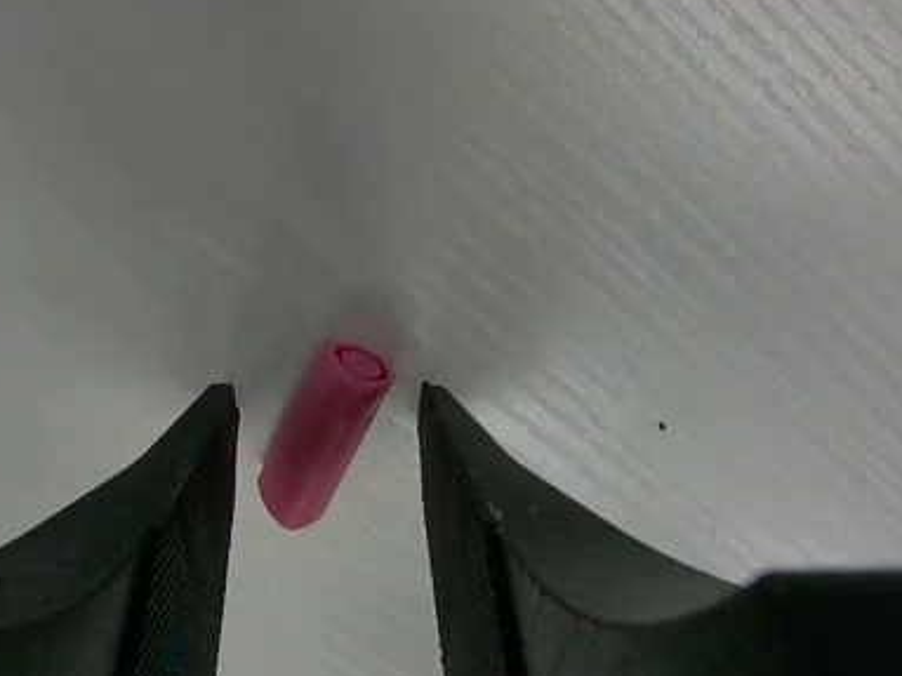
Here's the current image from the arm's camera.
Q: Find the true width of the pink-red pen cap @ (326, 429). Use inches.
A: about 0.5 inches
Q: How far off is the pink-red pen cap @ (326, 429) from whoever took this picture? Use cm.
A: about 14.9 centimetres
